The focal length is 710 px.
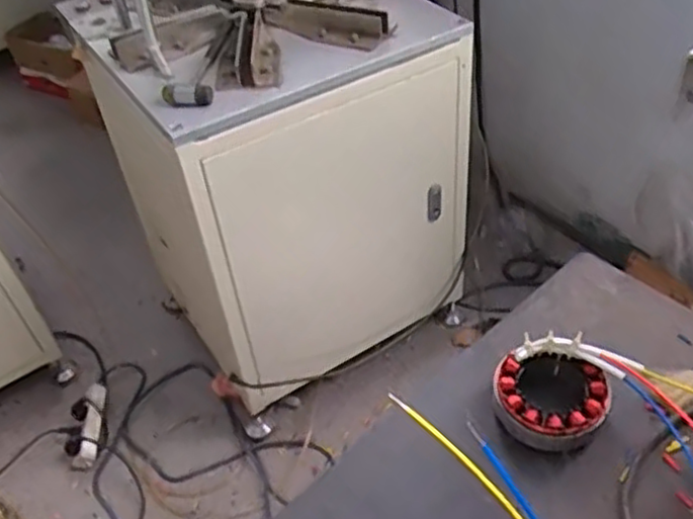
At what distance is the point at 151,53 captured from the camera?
1.092 metres

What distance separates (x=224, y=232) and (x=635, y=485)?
2.733 feet

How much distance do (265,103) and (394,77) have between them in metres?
0.236

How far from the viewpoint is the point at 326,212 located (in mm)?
1303

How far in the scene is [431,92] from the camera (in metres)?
1.222

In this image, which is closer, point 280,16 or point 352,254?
point 280,16

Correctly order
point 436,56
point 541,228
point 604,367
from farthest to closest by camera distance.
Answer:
point 541,228
point 436,56
point 604,367

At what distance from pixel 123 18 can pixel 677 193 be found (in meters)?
1.031

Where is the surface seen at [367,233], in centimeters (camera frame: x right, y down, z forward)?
(4.1, -5.1, 136.9)

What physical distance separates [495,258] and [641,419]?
1.307 meters

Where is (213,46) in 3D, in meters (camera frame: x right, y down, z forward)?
(-0.214, -0.345, 1.148)

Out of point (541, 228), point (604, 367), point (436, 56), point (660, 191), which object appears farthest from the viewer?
point (541, 228)

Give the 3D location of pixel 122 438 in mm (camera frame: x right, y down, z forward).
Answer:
(-484, 387, 1555)

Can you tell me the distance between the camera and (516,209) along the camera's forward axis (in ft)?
6.011

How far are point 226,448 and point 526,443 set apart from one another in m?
1.044

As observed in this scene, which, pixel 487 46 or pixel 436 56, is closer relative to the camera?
pixel 436 56

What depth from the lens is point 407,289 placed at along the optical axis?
1.486 meters

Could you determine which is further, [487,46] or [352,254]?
[487,46]

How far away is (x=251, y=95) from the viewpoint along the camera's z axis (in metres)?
1.062

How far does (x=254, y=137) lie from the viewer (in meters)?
1.085

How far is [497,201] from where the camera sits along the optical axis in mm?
1935

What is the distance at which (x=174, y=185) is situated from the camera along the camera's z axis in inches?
50.68

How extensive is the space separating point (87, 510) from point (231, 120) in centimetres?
86.6
